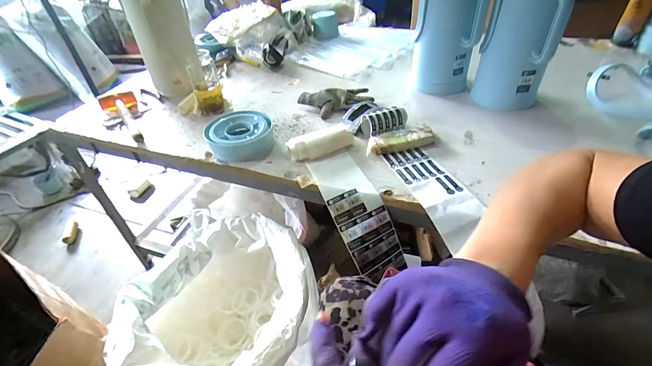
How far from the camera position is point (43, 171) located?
167.7 cm

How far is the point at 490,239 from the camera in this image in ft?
0.96

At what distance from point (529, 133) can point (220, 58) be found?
102.3cm

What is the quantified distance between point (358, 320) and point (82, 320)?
1.864 ft

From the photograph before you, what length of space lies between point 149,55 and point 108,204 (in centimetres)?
51.4

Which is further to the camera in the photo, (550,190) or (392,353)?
(550,190)

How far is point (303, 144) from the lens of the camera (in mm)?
709

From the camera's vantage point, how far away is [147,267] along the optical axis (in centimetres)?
124.8

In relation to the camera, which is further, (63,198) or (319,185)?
(63,198)

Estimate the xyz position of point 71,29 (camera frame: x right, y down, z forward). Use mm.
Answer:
(-1578, -950, 2064)

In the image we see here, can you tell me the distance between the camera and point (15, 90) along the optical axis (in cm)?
202.9

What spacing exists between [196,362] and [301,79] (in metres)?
0.82

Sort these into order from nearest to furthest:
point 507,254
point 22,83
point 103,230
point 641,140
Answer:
point 507,254, point 641,140, point 103,230, point 22,83

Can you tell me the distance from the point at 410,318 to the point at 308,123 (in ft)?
2.25

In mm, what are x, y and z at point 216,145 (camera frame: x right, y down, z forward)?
(-238, -82, 725)

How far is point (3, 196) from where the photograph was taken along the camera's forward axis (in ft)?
5.23

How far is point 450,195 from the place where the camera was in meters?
0.62

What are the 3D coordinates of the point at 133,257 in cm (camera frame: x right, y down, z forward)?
(-73.8, 28.5, 127.3)

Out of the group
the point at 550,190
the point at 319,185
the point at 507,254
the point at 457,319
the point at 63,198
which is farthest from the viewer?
the point at 63,198

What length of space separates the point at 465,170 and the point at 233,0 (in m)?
2.13

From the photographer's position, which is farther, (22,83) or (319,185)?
(22,83)

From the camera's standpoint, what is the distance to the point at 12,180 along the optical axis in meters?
1.71

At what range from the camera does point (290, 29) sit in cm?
122.3
